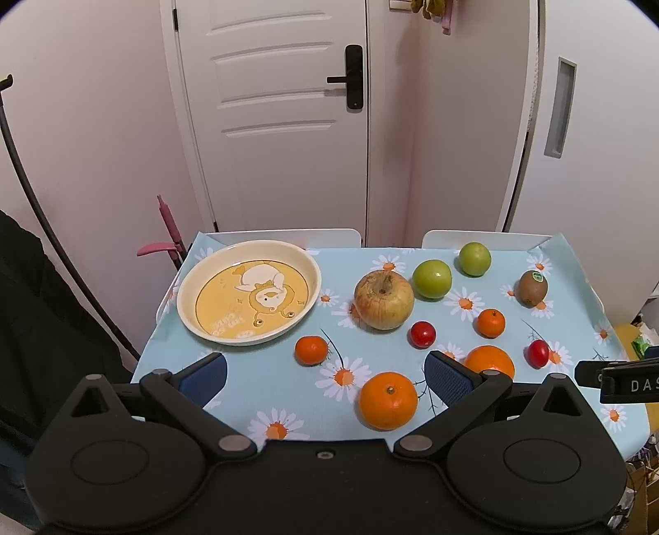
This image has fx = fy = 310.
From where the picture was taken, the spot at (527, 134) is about 42.3 cm away.
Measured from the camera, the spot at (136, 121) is 83.0 cm away.
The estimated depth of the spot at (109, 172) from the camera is 74.2 cm.
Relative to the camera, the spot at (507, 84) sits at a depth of 40.3 cm.
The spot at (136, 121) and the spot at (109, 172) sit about 24.6 cm from each other.
